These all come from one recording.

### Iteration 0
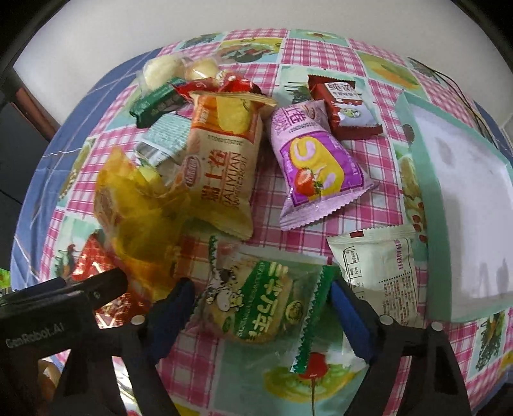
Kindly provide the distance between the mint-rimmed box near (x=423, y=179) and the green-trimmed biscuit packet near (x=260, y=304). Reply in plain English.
165 mm or so.

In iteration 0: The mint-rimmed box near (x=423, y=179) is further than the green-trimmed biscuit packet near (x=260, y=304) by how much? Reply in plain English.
The mint-rimmed box near (x=423, y=179) is 25 mm farther back.


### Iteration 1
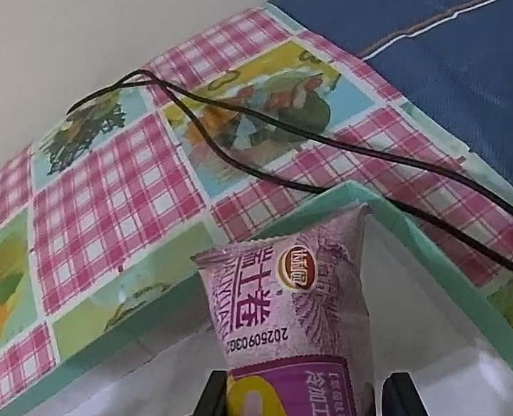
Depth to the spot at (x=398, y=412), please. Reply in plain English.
Around 90 mm.

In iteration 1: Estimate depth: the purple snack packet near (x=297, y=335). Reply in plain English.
Estimated at 107 mm.

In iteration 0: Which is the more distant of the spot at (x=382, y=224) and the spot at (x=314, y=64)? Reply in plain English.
My answer is the spot at (x=314, y=64).

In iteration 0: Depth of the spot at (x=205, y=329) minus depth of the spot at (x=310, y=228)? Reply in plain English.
Around -21 mm, I think.

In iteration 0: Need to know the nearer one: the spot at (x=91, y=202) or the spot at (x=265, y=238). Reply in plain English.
Closer: the spot at (x=265, y=238)

